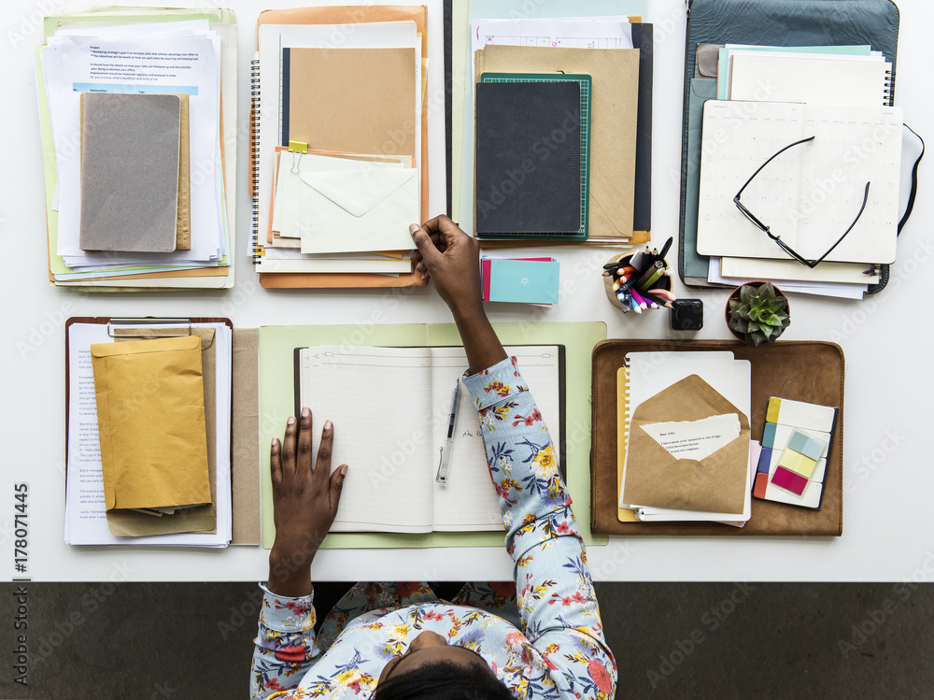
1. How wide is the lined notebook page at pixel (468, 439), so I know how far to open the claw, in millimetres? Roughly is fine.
Roughly 167 millimetres.
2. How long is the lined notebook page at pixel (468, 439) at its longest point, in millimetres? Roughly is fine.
Roughly 256 millimetres.
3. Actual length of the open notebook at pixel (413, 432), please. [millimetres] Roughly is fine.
Roughly 342 millimetres.
